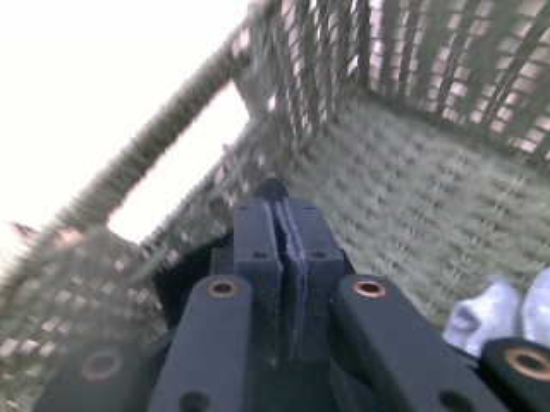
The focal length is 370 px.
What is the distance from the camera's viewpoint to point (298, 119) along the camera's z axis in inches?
8.25

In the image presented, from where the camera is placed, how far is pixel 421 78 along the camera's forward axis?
8.40 inches

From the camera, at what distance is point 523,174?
20.5 centimetres

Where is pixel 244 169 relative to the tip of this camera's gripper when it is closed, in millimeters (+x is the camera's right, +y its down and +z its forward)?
(-14, -25, 81)

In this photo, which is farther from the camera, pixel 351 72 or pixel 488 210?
pixel 351 72

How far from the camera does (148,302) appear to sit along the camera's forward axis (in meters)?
0.198

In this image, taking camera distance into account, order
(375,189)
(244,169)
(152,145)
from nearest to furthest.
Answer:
(152,145) < (244,169) < (375,189)

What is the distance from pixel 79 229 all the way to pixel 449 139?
19.8 cm

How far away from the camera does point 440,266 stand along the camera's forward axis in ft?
0.646

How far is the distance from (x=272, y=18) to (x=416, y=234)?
0.131m

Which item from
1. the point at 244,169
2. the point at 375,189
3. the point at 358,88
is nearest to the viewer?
the point at 244,169

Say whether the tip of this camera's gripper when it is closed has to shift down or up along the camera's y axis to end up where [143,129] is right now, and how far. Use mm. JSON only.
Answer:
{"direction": "up", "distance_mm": 34}

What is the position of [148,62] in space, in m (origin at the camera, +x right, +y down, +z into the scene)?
(-0.109, -0.124, 0.312)

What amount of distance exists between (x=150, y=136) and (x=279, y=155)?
95mm

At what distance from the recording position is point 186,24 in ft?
1.014

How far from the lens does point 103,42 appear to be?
330 mm

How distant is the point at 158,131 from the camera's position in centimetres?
13.6

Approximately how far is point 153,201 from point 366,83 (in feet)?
0.523

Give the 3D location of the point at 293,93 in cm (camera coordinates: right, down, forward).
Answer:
(0.9, -5.7, 19.1)

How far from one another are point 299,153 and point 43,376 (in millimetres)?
180

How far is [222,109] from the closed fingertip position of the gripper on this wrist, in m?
0.067

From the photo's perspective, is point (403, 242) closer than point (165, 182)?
No

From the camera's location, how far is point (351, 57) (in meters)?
0.219

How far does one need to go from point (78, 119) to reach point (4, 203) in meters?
0.129

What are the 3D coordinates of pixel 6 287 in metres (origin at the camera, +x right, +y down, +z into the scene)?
(-0.094, 0.029, 0.122)

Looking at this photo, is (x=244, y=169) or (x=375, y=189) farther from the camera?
(x=375, y=189)

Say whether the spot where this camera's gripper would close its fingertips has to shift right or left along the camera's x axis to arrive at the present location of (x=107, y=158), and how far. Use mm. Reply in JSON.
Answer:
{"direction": "left", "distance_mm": 59}
